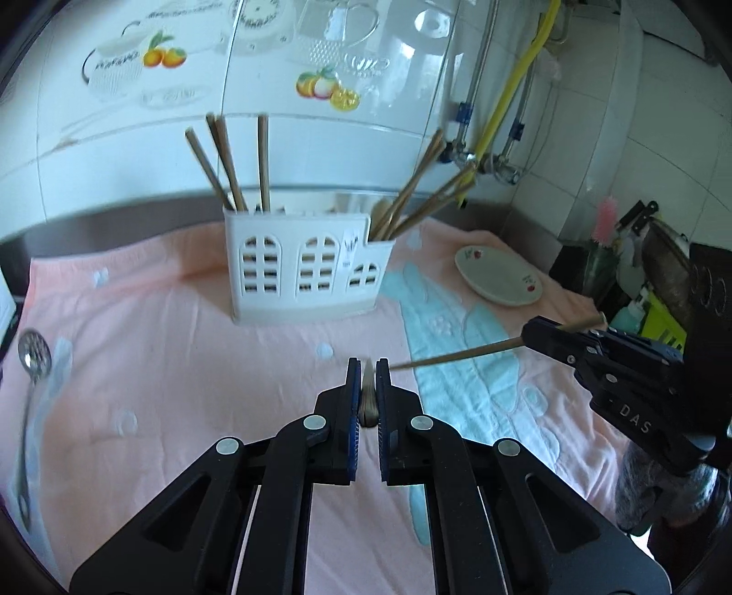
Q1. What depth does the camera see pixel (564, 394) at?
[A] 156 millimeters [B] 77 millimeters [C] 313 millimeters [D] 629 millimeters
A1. C

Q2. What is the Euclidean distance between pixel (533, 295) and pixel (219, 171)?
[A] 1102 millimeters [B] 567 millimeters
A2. B

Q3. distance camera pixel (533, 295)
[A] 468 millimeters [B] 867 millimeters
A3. A

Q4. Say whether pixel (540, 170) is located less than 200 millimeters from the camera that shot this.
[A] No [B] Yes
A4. A

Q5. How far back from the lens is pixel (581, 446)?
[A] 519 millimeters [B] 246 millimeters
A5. B

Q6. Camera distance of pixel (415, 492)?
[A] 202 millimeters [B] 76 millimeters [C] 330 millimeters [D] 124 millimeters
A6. A

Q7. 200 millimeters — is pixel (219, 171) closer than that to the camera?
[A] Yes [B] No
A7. B

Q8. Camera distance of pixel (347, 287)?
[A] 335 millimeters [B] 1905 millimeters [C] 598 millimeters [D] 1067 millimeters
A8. A

